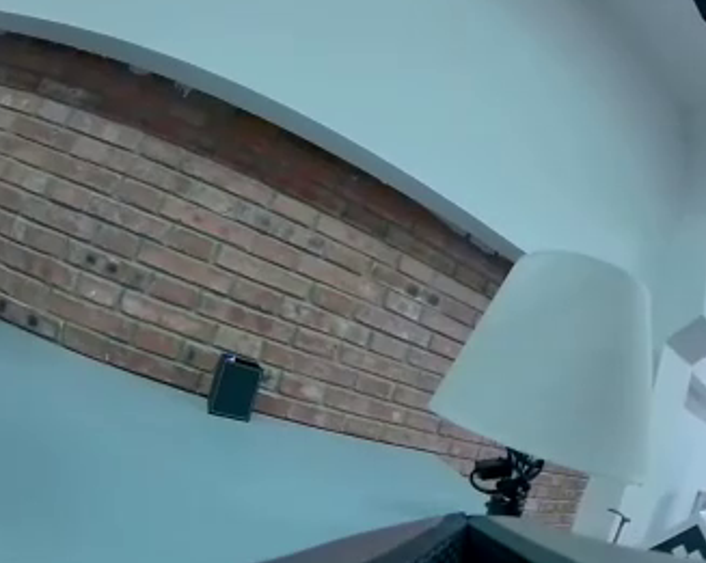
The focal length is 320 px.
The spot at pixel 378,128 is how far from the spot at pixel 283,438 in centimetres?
approximately 75.7 centimeters
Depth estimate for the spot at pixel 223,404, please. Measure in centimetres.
approximately 67.6 centimeters
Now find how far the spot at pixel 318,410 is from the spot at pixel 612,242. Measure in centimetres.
approximately 122.2 centimeters
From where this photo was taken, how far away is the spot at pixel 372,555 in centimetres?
approximately 6.6 centimeters
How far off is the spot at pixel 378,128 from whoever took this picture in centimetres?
approximately 81.9 centimeters
